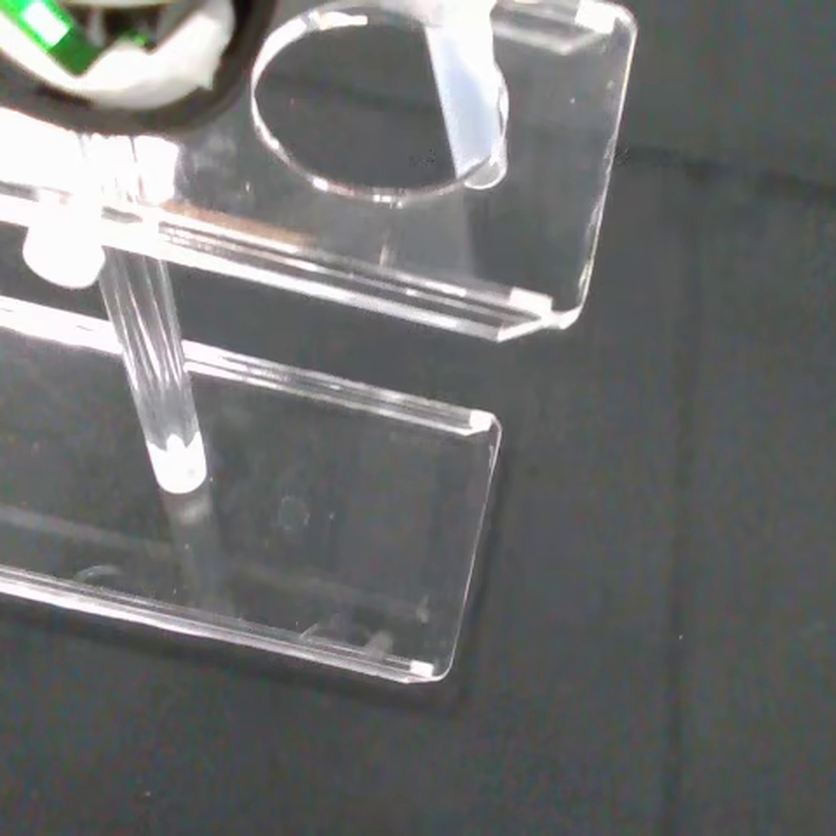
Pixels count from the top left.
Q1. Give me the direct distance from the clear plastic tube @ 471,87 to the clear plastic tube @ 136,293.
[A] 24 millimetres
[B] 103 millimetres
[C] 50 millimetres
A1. B

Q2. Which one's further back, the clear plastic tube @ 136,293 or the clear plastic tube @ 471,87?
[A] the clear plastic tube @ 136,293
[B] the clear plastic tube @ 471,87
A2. A

